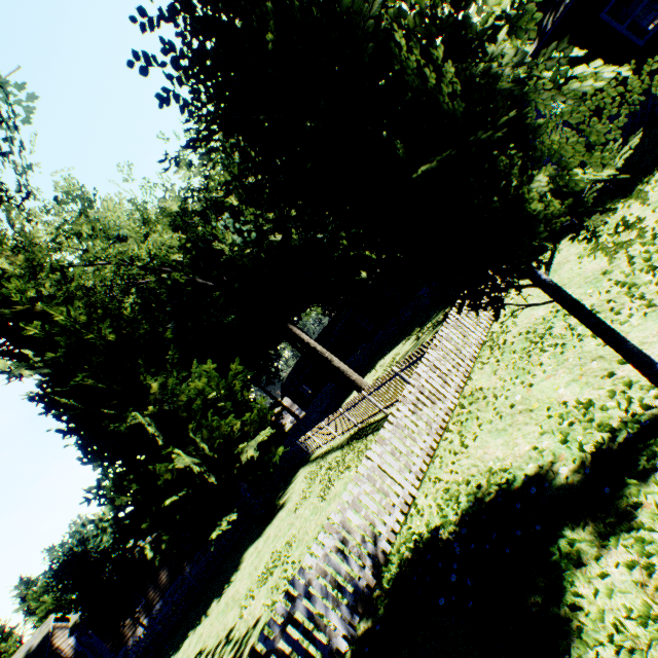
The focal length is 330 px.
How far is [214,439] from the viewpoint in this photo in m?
16.3

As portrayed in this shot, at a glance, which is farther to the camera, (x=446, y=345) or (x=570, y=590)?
(x=446, y=345)

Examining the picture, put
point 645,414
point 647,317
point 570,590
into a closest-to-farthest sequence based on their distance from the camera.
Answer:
1. point 570,590
2. point 645,414
3. point 647,317

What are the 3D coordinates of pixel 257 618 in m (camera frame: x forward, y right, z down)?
(9.23, -2.00, 8.12)

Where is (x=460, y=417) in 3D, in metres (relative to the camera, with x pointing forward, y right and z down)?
(7.42, 2.96, 2.01)

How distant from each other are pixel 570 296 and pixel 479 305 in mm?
908

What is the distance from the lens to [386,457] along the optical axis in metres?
6.78

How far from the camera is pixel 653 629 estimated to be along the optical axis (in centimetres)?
228

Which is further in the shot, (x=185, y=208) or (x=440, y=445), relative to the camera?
(x=185, y=208)

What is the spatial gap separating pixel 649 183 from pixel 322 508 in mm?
12870

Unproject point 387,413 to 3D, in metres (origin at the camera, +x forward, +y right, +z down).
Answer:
(12.96, 2.29, 3.34)

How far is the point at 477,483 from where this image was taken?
5.20 m

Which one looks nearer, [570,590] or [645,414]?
[570,590]

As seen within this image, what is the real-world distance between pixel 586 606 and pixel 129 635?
3413 centimetres

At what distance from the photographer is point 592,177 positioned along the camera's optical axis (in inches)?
132

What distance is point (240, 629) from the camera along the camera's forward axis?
976 cm

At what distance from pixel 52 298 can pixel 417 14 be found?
74.7ft

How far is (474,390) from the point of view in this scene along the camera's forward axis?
25.8 ft

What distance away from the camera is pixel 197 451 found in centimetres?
1650

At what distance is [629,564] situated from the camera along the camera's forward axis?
282 centimetres

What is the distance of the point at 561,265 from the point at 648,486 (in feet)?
23.5

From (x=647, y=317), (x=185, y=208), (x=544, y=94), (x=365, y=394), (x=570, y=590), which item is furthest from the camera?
(x=185, y=208)

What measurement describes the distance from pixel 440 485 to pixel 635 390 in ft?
11.5
